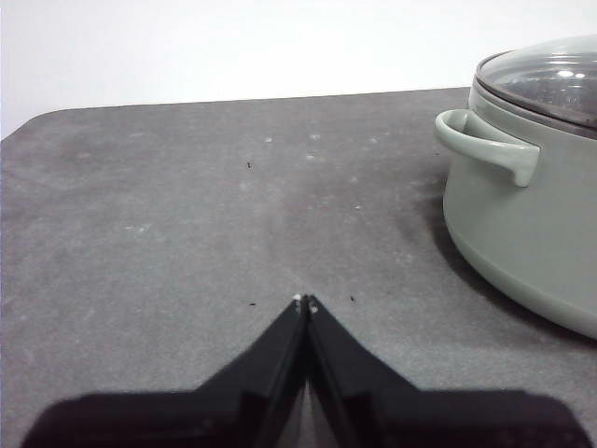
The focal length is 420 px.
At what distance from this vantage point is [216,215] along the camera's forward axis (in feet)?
1.37

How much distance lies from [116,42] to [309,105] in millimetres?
335

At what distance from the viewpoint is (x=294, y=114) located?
68.5 cm

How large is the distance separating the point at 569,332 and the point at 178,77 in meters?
0.69

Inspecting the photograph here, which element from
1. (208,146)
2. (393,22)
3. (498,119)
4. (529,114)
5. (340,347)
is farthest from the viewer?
(393,22)

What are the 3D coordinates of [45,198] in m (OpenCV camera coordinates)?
(-0.280, -0.028, 0.459)

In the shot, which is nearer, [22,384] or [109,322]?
[22,384]

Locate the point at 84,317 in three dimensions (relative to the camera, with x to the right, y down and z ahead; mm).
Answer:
(-155, 66, 300)

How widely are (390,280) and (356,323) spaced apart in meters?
0.06

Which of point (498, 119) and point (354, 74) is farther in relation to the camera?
point (354, 74)

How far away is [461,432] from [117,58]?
2.639 ft

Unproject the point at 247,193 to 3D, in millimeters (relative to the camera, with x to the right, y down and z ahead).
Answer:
(-62, -33, 456)

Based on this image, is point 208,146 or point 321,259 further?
point 208,146

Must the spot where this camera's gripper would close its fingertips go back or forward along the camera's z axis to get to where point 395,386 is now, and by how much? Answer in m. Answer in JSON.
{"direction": "back", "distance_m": 0.053}

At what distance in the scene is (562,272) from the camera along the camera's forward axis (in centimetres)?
24.5

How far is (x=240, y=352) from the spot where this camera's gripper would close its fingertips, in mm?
153

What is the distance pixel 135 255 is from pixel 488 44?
2.304ft

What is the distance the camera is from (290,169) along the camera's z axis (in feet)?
1.66

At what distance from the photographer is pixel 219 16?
69.9 cm

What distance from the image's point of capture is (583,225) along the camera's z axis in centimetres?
22.8

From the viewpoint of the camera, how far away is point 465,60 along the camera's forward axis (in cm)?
76.7

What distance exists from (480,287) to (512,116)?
0.13 metres

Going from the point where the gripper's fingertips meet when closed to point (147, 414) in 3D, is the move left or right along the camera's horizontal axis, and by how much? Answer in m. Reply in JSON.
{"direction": "left", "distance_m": 0.020}

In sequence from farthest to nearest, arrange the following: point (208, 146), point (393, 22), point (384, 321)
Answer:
1. point (393, 22)
2. point (208, 146)
3. point (384, 321)

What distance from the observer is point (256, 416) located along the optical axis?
2.55 inches

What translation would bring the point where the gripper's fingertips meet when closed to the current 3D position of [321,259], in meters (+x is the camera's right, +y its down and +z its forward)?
(0.014, 0.003, 0.220)

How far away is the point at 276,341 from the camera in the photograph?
99 mm
